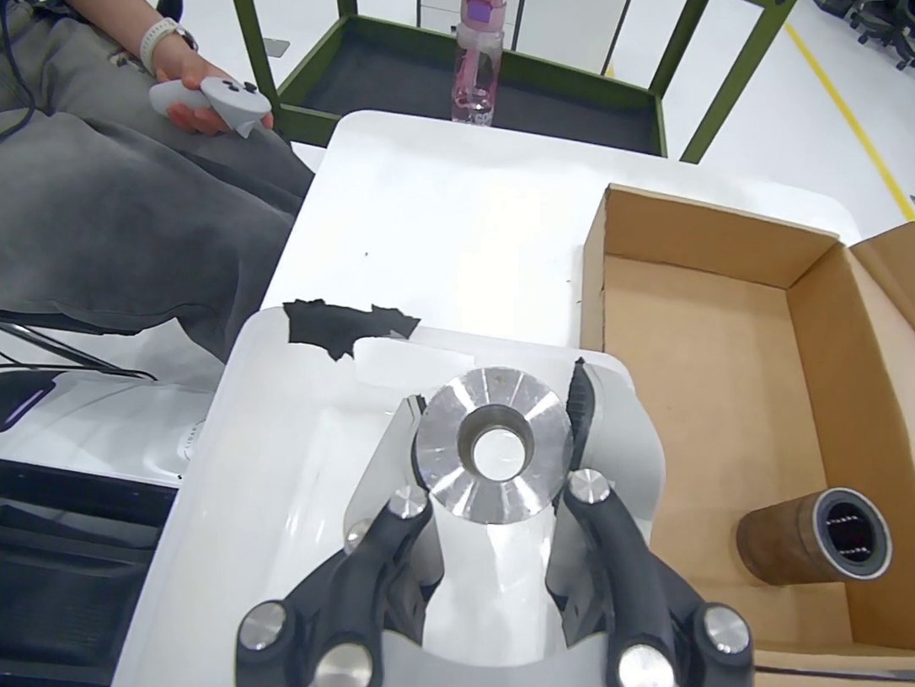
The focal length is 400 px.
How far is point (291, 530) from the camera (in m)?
0.247
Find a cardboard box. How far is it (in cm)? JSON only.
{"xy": [790, 363], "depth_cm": 34.4}
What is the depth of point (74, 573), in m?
0.455
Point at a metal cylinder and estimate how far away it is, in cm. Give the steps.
Position in the image: (824, 536)
Endpoints: (811, 494), (816, 582)
Apparent size = √((816 − 811)² + (582 − 494)²) = 88 px
True size ≈ 5.0 cm
Depth = focal length × true size ÷ apparent size = 400 × 5.0 ÷ 88 = 22.7 cm
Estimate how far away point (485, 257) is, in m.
0.357
